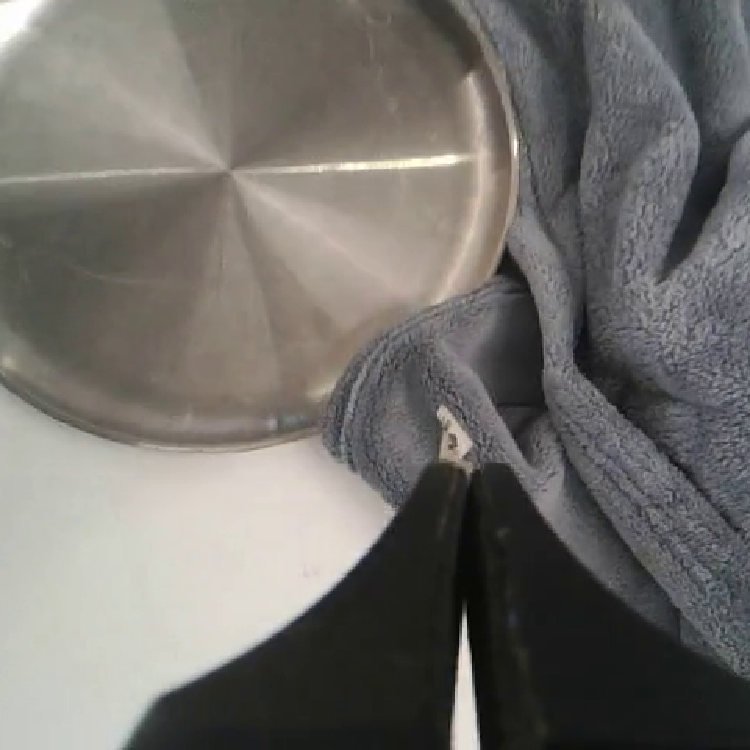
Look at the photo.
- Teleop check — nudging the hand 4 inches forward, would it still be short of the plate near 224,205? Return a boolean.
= True
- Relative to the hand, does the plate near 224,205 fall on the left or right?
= left
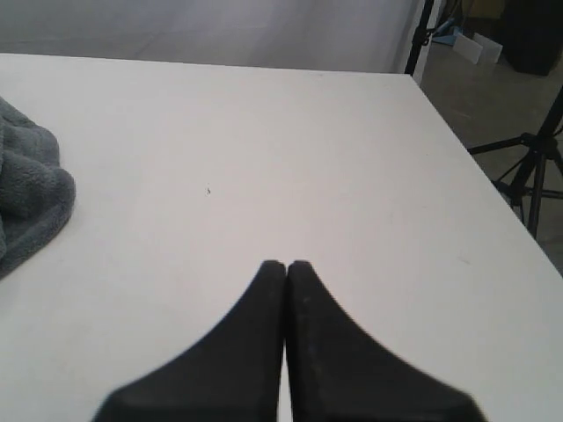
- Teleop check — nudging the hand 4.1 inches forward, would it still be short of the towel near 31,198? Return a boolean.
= True
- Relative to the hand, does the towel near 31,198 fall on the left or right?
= left
